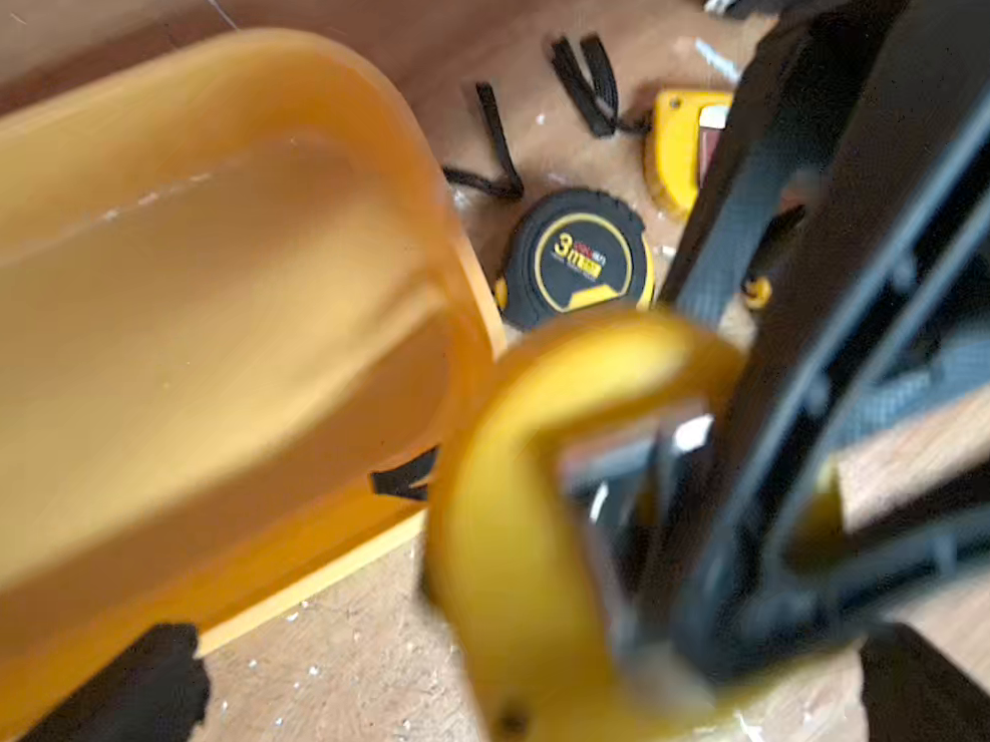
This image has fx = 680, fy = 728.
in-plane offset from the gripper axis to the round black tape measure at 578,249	right: 3 centimetres; down: 2 centimetres
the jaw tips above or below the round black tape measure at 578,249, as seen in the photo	below
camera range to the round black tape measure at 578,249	27 centimetres
